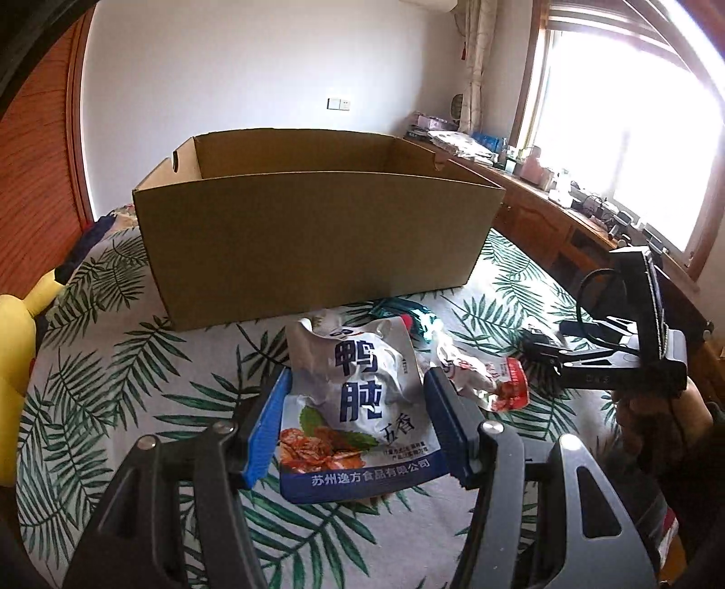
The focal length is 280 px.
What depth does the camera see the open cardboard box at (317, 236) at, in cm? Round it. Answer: approximately 19 cm
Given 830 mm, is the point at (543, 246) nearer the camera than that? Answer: no
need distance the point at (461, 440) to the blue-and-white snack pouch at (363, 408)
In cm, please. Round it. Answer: approximately 4 cm
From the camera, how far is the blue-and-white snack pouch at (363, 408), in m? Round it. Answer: approximately 0.10 m
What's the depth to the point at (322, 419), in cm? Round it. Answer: approximately 10 cm
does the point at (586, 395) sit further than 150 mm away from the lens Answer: yes
